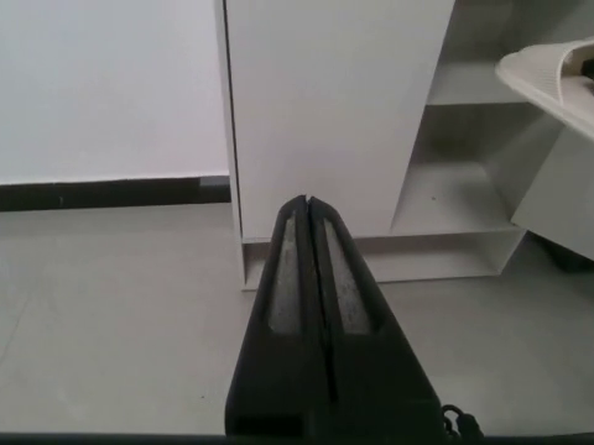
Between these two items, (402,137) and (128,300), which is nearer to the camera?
(402,137)

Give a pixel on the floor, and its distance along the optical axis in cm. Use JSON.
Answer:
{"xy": [66, 334], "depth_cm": 59.2}

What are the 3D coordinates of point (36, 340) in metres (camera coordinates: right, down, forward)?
(-0.394, 0.179, 0.581)

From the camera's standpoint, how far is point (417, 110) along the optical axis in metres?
0.476

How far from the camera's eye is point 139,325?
2.004ft

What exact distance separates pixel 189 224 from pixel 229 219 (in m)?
0.076

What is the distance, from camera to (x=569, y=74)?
1.162 ft

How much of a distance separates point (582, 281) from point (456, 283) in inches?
9.09

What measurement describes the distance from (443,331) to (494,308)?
4.25 inches

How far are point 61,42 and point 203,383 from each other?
1.799 ft

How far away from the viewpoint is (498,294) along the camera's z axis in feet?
2.329

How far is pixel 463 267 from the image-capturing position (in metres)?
0.729

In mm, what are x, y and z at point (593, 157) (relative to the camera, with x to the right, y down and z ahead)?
(369, -81, 521)

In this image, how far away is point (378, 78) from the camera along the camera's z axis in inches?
17.50

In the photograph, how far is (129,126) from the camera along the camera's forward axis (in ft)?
2.254

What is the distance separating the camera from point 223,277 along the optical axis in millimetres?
685

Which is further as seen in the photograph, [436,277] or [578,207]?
[436,277]

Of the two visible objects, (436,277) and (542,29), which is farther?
(436,277)
